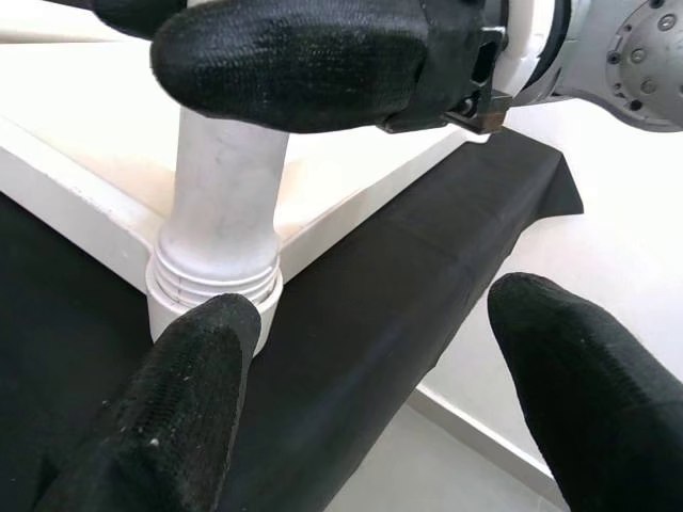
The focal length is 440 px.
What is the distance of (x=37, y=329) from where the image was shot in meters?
0.210

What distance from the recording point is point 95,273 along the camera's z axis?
0.778 feet

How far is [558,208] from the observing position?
68.9cm

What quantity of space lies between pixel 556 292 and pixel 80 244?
0.802 feet

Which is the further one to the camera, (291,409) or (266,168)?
(291,409)

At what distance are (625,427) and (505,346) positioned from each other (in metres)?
0.032

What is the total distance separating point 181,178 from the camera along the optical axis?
15.0 centimetres

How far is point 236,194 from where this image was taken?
5.81 inches

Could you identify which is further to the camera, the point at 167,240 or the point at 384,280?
the point at 384,280

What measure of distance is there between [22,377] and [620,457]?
229 mm

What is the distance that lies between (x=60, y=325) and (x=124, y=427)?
19.2cm

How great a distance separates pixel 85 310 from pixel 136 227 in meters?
0.052

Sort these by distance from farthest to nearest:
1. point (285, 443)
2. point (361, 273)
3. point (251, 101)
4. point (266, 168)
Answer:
point (361, 273)
point (285, 443)
point (266, 168)
point (251, 101)

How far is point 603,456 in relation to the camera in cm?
6.3

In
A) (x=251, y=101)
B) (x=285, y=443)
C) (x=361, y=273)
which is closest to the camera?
(x=251, y=101)

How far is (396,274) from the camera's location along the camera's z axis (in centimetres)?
33.3

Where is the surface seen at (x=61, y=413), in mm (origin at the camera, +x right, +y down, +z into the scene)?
(-123, 70, 190)

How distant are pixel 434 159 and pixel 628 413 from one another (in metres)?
0.428

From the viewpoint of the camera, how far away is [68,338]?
0.688 ft

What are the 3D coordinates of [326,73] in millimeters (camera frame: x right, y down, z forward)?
(-2, -27, 65)

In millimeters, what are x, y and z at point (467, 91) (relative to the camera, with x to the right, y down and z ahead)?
(34, -44, 116)

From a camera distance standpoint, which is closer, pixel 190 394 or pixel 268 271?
pixel 190 394

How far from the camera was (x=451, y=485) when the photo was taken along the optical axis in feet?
2.877
